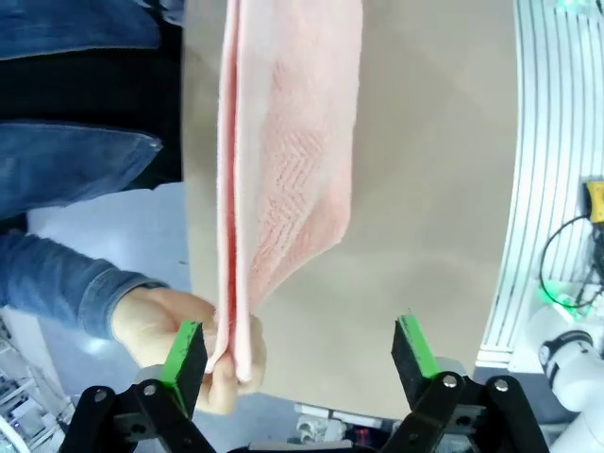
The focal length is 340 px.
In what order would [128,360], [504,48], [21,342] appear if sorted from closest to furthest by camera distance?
[504,48], [128,360], [21,342]

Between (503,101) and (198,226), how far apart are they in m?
0.596

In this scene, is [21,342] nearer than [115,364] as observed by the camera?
No

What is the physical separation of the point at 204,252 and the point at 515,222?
25.29 inches

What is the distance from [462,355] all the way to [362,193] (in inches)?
14.10

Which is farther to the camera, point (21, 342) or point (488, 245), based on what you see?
point (21, 342)

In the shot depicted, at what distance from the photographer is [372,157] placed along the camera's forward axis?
1.745ft

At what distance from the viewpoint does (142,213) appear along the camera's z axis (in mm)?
1808

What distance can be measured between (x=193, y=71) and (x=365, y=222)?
423 millimetres

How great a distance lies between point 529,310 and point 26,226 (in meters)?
3.312

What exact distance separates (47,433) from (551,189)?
5064 mm

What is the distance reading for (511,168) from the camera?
0.468m

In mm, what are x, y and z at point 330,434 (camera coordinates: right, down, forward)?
(153, 1045, 1547)

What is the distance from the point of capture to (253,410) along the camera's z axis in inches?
76.80

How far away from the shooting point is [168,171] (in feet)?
2.197

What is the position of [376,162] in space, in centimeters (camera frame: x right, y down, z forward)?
(12.0, -11.0, 53.3)

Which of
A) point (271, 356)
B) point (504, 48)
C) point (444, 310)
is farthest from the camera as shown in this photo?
point (271, 356)

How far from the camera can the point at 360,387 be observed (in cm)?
64.9

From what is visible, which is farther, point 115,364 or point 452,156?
point 115,364

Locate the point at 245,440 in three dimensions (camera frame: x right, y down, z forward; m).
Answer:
(-0.386, 1.458, 2.066)

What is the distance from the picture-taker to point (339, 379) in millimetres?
658

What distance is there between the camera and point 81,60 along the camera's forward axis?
38.0 centimetres

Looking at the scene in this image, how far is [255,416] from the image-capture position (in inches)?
77.35
